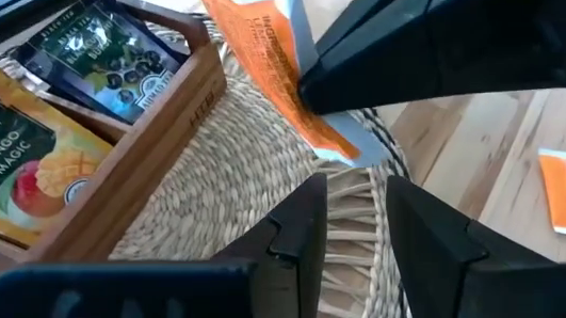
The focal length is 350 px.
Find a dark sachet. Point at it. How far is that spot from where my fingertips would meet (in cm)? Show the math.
Where the fingertips would meet: at (363, 192), depth ≈ 11.0 cm
Dark sachet: at (96, 53), depth ≈ 20.8 cm
Ahead = object depth − fingertip depth = 20.8 − 11.0 = 9.8 cm
Right of the fingertips ≈ -15.3 cm
Down from the fingertips ≈ -6.7 cm
Total distance = √(ahead² + right² + down²) = √(9.8² + (-15.3)² + (-6.7)²) = 19.4 cm
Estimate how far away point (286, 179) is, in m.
0.241
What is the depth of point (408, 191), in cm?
9.2
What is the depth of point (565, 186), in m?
0.255
